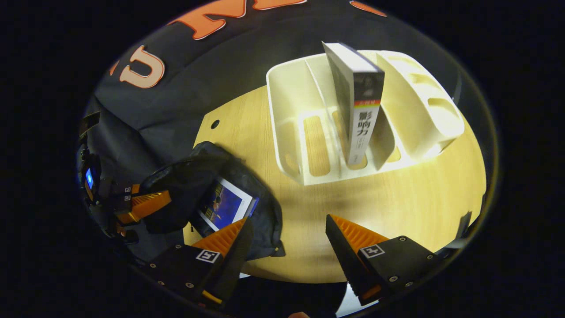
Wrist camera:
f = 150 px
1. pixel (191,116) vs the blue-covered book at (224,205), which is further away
Pixel (191,116)
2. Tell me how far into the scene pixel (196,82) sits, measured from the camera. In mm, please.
Roughly 415mm
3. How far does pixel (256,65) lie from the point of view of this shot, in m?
Roughly 0.395m
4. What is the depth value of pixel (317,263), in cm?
Roughly 21.5cm
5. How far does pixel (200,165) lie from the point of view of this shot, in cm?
Roughly 22.5cm
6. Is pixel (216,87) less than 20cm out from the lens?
No
